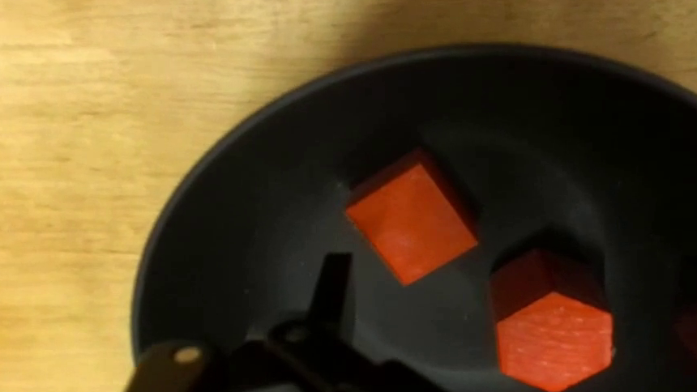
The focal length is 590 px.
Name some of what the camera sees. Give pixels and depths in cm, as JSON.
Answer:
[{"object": "round black bowl", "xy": [621, 125], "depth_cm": 14.8}]

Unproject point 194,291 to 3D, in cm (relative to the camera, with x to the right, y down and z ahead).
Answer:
(-4.0, 2.6, 16.2)

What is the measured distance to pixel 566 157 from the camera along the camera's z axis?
0.176m

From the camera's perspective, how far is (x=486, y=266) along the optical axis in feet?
0.649

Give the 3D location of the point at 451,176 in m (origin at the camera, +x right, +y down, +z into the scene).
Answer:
(0.033, -0.006, 0.186)

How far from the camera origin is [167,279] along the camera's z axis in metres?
0.149

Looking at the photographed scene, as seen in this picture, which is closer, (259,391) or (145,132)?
(259,391)

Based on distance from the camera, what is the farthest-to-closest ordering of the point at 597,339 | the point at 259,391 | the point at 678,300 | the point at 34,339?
the point at 34,339 > the point at 597,339 > the point at 678,300 > the point at 259,391

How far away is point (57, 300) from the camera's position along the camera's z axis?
0.235 m

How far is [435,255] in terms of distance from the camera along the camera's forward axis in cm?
18.0

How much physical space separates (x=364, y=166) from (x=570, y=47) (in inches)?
2.77

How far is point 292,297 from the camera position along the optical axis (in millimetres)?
199

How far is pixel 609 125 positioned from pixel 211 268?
11.3 centimetres

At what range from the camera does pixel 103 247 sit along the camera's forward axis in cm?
22.2

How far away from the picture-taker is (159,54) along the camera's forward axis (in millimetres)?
190

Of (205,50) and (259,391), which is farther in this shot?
(205,50)

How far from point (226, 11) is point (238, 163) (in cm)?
6.4

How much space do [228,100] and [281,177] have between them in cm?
3.8
